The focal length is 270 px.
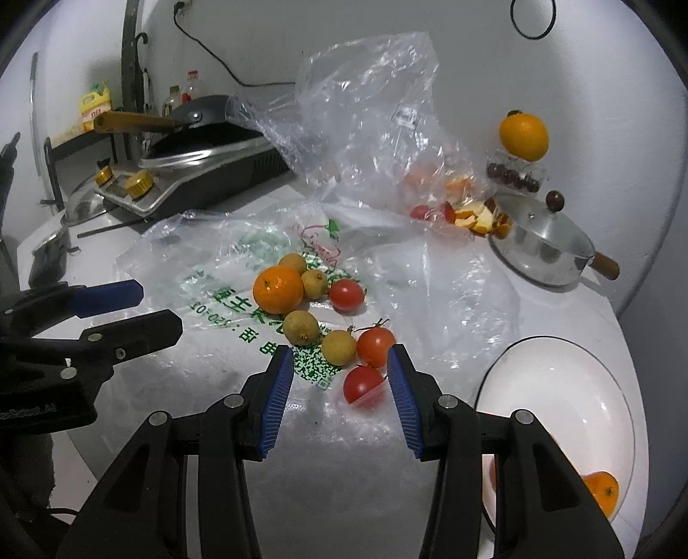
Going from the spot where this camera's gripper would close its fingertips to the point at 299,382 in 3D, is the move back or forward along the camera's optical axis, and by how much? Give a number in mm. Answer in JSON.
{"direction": "forward", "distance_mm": 41}

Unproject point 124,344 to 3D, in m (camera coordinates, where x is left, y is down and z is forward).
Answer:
(0.091, 0.027, 0.082)

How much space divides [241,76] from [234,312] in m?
0.712

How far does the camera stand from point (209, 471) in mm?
48

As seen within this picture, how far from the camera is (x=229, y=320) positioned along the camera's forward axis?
0.677 ft

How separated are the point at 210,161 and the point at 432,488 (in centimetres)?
41.7

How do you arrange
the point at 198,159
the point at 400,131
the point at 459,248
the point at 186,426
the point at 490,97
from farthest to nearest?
the point at 490,97
the point at 198,159
the point at 400,131
the point at 459,248
the point at 186,426

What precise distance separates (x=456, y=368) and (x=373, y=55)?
334 millimetres

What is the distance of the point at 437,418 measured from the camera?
0.229ft

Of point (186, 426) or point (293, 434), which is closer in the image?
point (186, 426)

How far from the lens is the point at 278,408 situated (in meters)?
0.090

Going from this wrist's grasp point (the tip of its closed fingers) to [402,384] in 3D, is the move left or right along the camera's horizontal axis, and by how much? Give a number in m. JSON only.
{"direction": "right", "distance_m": 0.022}

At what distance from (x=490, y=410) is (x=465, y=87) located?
0.575m

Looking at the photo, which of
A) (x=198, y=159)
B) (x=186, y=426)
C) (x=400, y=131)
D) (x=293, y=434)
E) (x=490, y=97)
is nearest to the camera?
(x=186, y=426)

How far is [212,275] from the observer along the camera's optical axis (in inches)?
9.69

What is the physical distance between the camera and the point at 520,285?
267 mm

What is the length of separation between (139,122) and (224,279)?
0.285 m

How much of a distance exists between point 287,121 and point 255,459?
18.22 inches

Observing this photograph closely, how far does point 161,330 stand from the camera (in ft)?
0.348

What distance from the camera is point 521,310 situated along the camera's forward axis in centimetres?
23.4

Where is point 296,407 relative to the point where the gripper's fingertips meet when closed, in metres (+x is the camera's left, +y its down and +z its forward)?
(0.029, 0.045, 0.026)

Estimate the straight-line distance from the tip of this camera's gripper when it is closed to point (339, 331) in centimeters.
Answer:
5.4

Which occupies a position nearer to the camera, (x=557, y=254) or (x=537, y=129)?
(x=557, y=254)

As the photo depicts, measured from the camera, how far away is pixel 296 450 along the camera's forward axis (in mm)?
133

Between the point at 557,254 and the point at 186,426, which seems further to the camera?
the point at 557,254

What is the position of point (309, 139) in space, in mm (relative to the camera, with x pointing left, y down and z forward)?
(44, -208, 349)

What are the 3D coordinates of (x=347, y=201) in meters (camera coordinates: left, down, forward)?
(-0.007, -0.082, 0.262)
